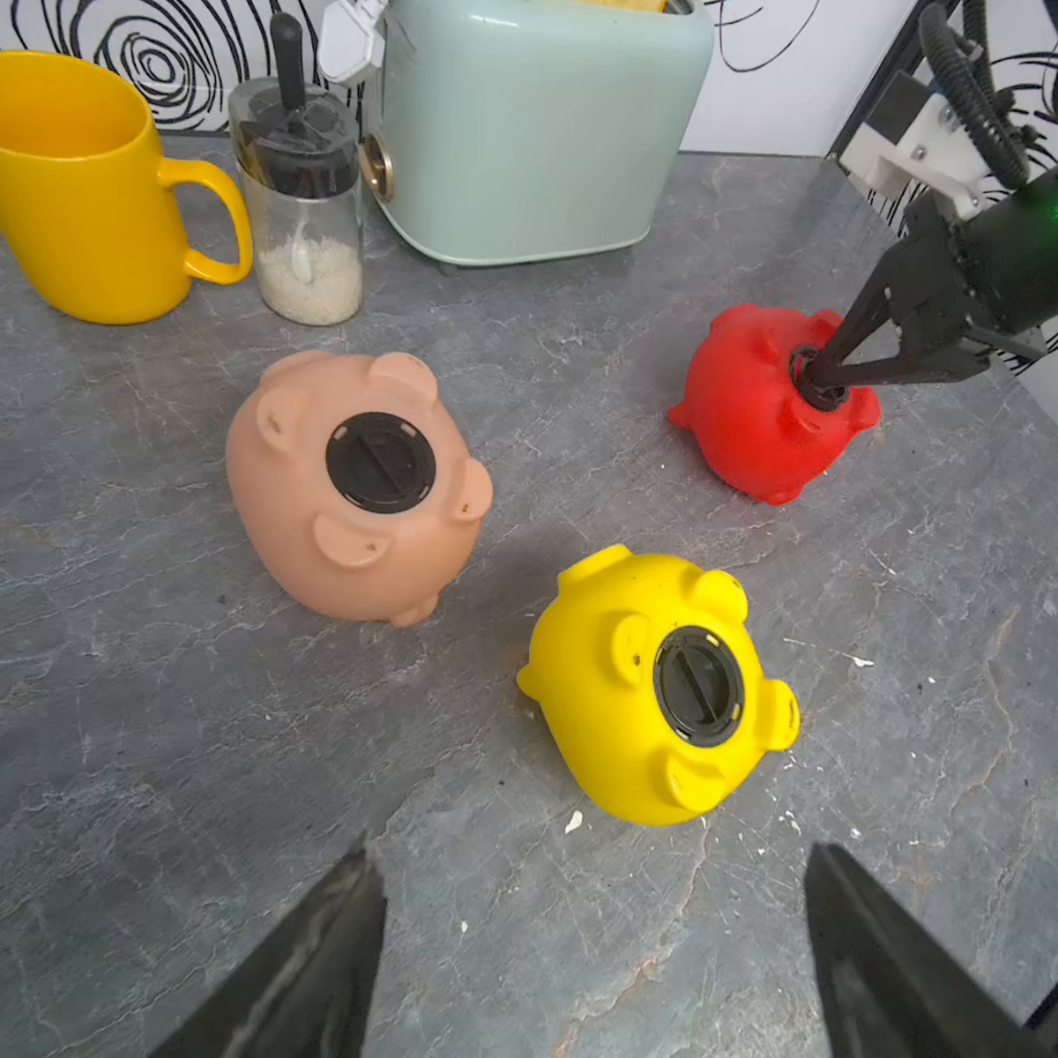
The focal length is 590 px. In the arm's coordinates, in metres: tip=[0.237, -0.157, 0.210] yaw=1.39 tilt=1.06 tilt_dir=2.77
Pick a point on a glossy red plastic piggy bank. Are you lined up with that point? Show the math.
Glossy red plastic piggy bank: pixel (771, 443)
Spot straight below the gripper: (450, 909)
Error right in the picture ≈ 0.159 m
Error up in the picture ≈ 0.230 m
Picture right, in the arm's axes = (cos(yaw), sin(yaw)) = (cos(1.39), sin(1.39)) = (0.180, 0.984)
Picture up, in the arm's axes = (-sin(yaw), cos(yaw)) = (-0.984, 0.180)
Move = error right · picture right + error up · picture up = 0.159 · (0.180, 0.984) + 0.230 · (-0.984, 0.180) = (-0.198, 0.198) m
New position = tip + move = (0.237, -0.157) + (-0.198, 0.198) = (0.039, 0.041) m
Distance to move = √((-0.198)² + 0.198²) = 0.280 m
Lined up (within 0.02 m)? 0.280 ≥ 0.02, so no
